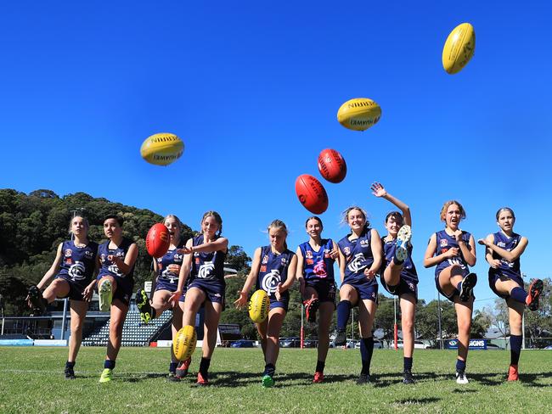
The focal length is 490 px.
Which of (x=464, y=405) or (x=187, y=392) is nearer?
(x=464, y=405)

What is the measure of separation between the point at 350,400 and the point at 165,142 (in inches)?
236

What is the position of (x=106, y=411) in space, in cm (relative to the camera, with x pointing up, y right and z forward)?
(-179, -148, 427)

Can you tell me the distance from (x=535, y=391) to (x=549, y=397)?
494 millimetres

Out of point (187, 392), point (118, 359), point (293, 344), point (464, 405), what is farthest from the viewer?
point (293, 344)

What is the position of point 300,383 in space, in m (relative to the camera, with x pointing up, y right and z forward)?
(-2.32, 0.32, 6.39)

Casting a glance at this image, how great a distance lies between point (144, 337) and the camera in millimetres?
48062

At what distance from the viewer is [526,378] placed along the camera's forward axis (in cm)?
696

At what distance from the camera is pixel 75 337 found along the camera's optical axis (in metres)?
7.19

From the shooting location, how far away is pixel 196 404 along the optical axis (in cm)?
460

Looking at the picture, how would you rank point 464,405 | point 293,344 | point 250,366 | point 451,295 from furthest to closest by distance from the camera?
point 293,344 → point 250,366 → point 451,295 → point 464,405

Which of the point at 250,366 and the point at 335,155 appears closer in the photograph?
the point at 335,155

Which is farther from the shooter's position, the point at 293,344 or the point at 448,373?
the point at 293,344

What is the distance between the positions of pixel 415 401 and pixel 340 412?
3.36 feet

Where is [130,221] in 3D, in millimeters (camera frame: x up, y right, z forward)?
(-2422, -23733, 79500)

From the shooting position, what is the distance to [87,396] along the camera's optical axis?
5121mm

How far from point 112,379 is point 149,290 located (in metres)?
1.87

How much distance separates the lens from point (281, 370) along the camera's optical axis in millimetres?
8711

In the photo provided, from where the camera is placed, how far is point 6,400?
4840 mm

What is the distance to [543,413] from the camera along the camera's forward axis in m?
4.04

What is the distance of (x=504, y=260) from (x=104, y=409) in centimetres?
555

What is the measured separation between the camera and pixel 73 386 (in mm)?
5957

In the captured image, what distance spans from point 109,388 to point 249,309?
188cm
